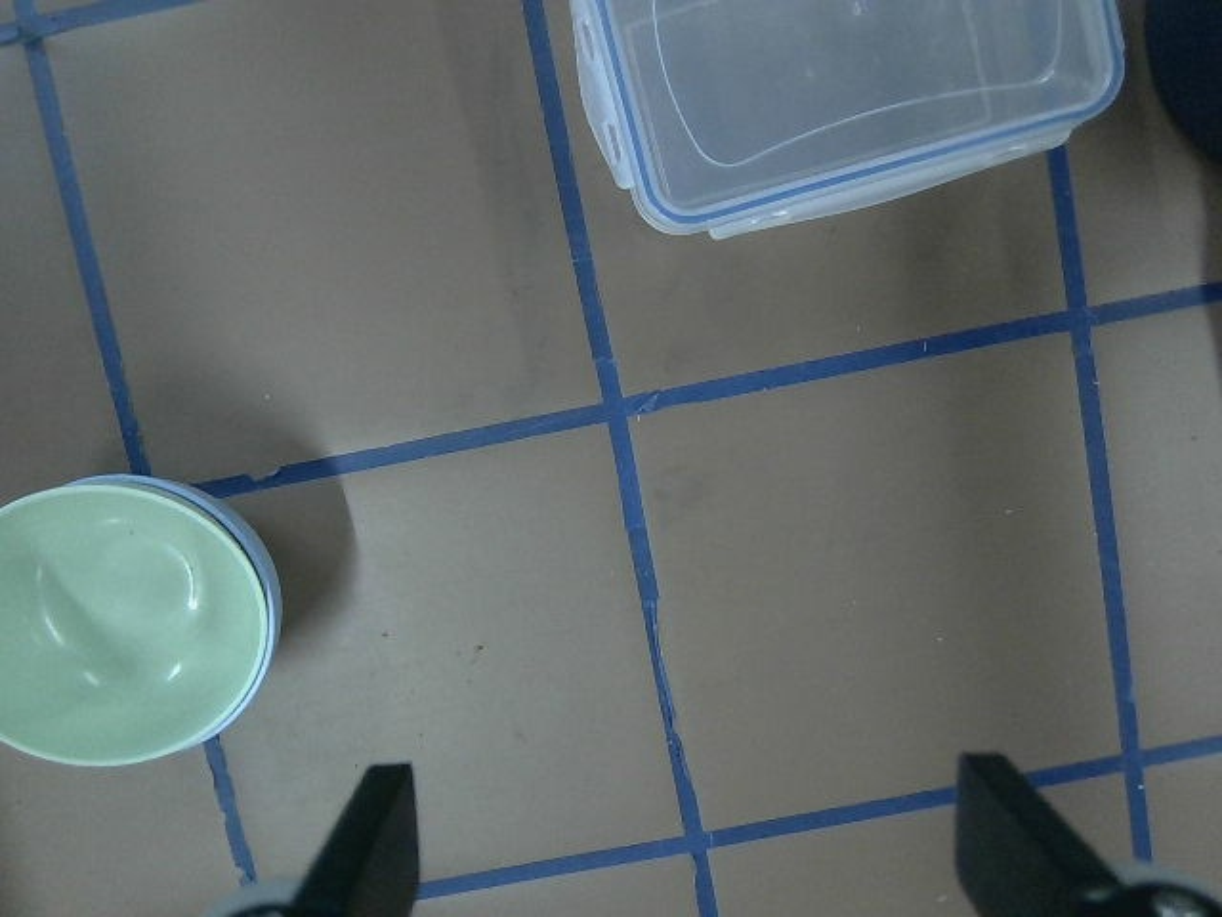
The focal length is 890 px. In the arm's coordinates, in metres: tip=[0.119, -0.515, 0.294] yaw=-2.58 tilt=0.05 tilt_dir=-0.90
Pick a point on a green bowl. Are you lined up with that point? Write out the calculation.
Green bowl: pixel (134, 602)
Spot straight below the gripper: (643, 534)
Offset right in the image: about -0.256 m
Offset up in the image: about -0.026 m
Image right, in the arm's axes = (cos(yaw), sin(yaw)) = (cos(-2.58), sin(-2.58)) = (-0.846, -0.533)
Image up, in the arm's axes = (-sin(yaw), cos(yaw)) = (0.533, -0.846)
Move = offset right * image right + offset up * image up = -0.256 * (-0.846, -0.533) + (-0.026) * (0.533, -0.846) = (0.203, 0.158) m
Target = tip + move = (0.119, -0.515) + (0.203, 0.158) = (0.322, -0.357) m
Distance to move = sqrt(0.203^2 + 0.158^2) = 0.257 m
Lined up (within 0.02 m)? 0.257 >= 0.02, so no
